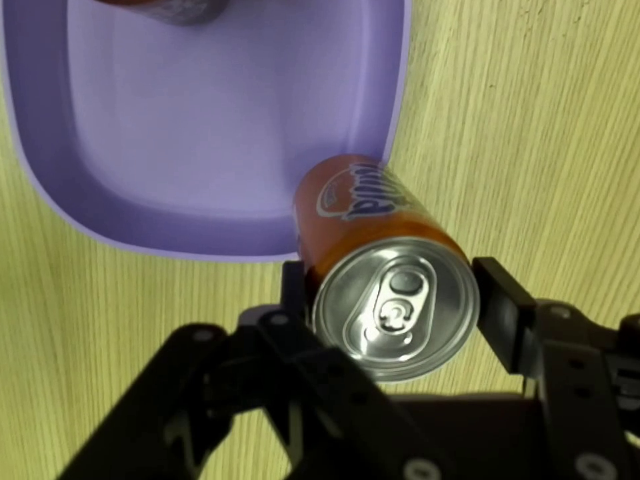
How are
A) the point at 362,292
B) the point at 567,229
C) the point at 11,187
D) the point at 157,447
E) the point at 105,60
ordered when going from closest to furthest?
the point at 157,447 → the point at 362,292 → the point at 105,60 → the point at 11,187 → the point at 567,229

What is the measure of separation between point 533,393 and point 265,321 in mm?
64

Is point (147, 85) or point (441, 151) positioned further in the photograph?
point (441, 151)

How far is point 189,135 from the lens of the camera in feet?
0.856

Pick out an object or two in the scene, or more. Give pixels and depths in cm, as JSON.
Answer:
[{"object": "purple dish", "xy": [223, 120], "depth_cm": 26.0}]

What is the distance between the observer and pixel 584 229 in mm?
299

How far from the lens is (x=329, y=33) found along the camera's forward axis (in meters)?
0.248

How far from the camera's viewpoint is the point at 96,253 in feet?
0.934

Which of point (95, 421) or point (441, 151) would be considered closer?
point (441, 151)

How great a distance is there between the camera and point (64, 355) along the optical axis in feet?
1.013

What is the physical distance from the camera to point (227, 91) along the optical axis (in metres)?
0.254

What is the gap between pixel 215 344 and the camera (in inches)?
4.43

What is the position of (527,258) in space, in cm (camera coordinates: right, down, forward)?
(12.6, 1.1, 30.4)

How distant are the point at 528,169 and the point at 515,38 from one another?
0.071 meters

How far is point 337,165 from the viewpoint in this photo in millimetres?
226

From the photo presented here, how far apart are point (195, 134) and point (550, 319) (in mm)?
200

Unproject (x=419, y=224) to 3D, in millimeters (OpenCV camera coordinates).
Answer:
(31, -5, 155)

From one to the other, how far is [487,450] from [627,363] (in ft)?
0.176
